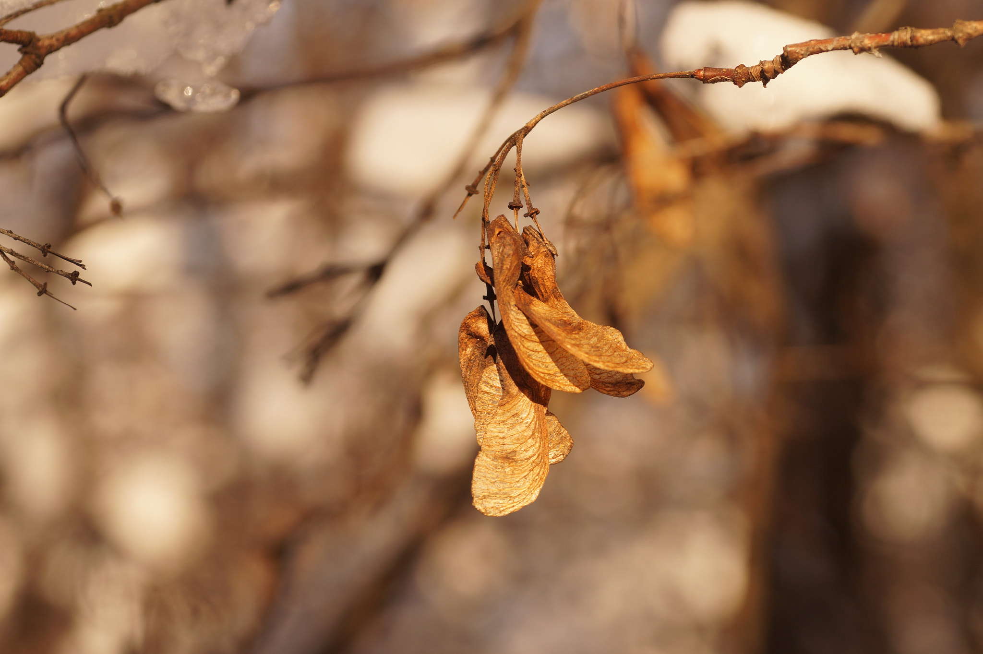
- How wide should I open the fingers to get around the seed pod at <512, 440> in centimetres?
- About 1.4 cm, judging by the image.
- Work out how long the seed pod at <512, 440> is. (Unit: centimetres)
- My estimate is 3.3 cm.
